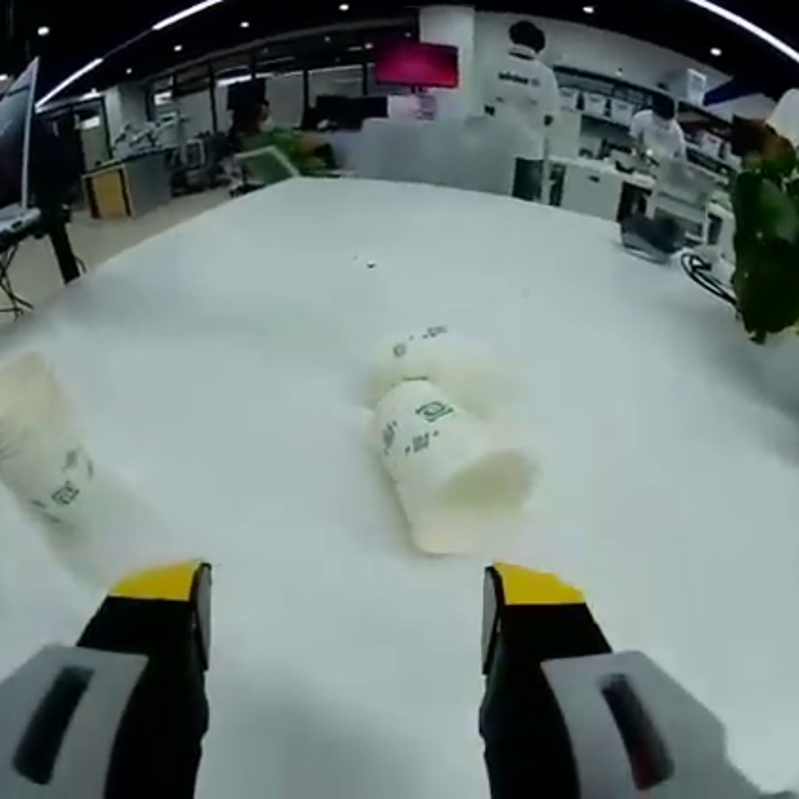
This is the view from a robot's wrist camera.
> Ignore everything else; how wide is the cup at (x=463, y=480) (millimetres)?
60 millimeters
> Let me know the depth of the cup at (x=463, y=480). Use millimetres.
177 millimeters
